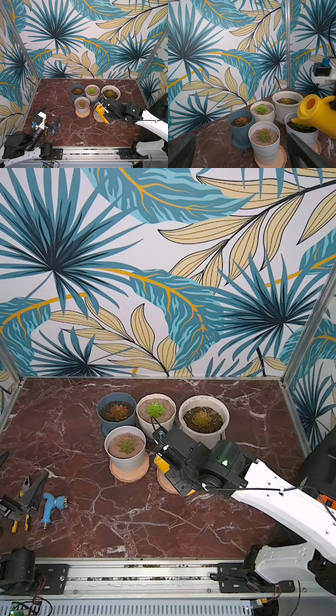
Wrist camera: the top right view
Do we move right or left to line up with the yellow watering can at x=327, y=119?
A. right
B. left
A
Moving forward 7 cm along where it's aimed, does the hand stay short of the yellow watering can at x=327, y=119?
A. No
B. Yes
B
